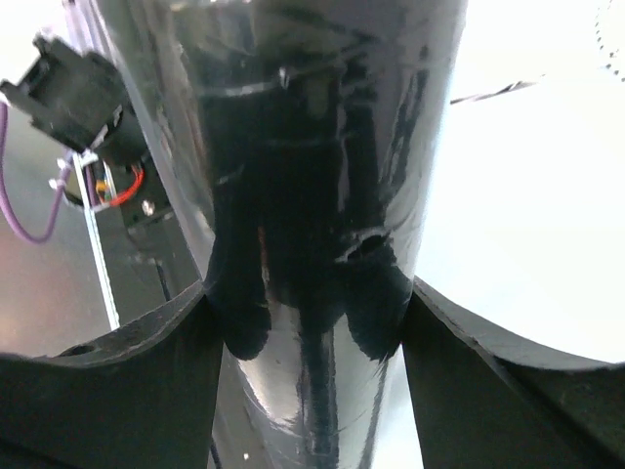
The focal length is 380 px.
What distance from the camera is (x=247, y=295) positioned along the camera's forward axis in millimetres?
88

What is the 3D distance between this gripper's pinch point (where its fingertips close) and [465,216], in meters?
0.260

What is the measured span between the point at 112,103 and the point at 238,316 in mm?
342

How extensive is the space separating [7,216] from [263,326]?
1.751 feet

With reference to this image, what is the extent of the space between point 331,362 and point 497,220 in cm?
30.6

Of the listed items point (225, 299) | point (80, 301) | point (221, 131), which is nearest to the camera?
point (221, 131)

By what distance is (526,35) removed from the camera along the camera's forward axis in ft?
1.329

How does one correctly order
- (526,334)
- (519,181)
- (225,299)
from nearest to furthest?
(225,299) < (526,334) < (519,181)

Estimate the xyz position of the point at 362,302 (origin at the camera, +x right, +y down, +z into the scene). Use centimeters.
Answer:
(1.1, 1.5, 9.0)

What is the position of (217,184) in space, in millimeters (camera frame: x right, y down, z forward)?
(-18, -9, 68)

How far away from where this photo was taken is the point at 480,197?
0.366 m

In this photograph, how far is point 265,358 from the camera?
0.105 m

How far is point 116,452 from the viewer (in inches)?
2.61

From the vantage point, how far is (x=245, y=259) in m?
0.079

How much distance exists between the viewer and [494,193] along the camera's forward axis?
0.364 metres

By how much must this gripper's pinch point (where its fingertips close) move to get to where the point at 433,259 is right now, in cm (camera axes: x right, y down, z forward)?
(11.0, 0.4, 20.9)

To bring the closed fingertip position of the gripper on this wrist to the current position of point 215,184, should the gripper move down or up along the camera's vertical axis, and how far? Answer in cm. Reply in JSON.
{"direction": "up", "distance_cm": 2.6}

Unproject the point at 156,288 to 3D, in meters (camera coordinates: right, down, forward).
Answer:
(-0.169, 0.055, 0.401)

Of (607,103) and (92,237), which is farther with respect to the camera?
(92,237)

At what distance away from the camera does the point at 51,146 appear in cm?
49.4

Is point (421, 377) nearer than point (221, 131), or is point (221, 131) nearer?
point (221, 131)

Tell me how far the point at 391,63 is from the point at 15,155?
2.007 ft

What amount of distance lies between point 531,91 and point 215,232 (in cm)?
41.8

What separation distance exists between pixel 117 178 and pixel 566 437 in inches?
19.12

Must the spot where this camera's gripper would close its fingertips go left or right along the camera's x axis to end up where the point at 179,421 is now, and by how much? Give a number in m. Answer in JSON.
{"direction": "left", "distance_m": 0.032}

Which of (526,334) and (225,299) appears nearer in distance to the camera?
(225,299)

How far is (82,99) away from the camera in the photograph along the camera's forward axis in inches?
13.20
